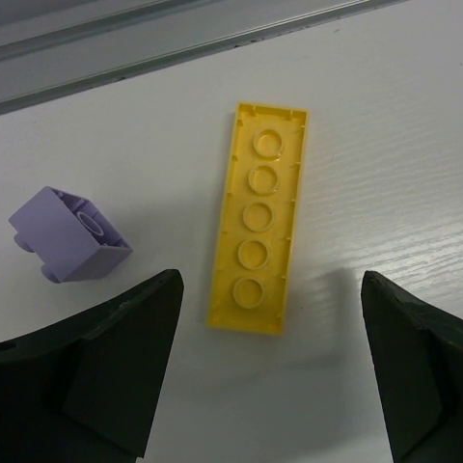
Q1. From the camera's view, is the claim 'the long yellow lego at [259, 230] is not right of the purple lego at [70, 234]' mistaken?
A1. yes

Q2. Dragging a cursor across the photo from the left edge to the right edge, which would it pass first, the purple lego at [70, 234] or the long yellow lego at [259, 230]?
A2. the purple lego

